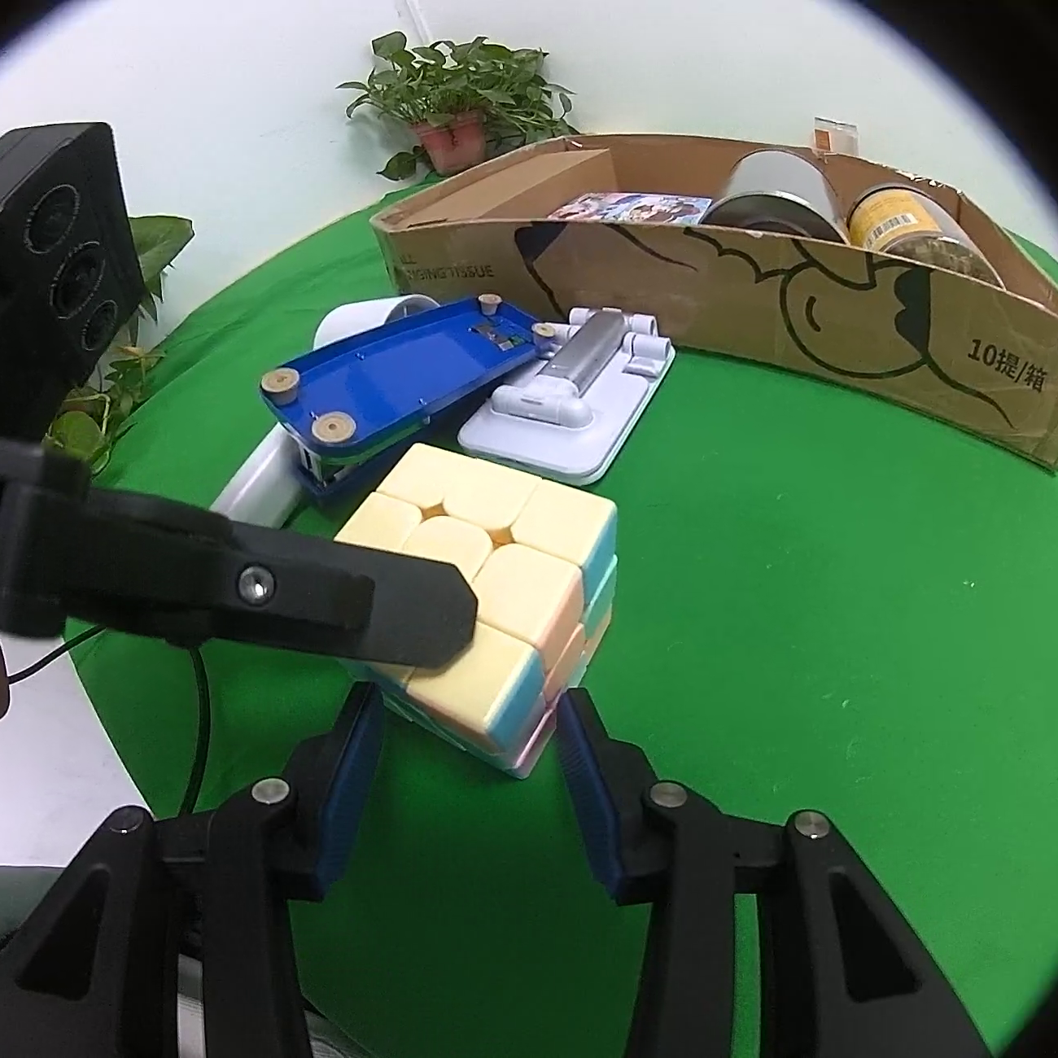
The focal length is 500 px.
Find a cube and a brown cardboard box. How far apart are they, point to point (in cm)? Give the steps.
Cube: at (496, 586), depth ~ 9.5 cm
Brown cardboard box: at (789, 325), depth ~ 16.9 cm
Offset in the image plane ~ 17.5 cm
Depth offset = 16.9 - 9.5 = 7.4 cm
Distance = sqrt(offset in the image plane**2 + depth offset**2) = sqrt(17.5**2 + 7.4**2) = 19.0 cm
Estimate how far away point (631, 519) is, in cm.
16.5
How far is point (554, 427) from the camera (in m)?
0.184
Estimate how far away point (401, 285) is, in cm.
28.7
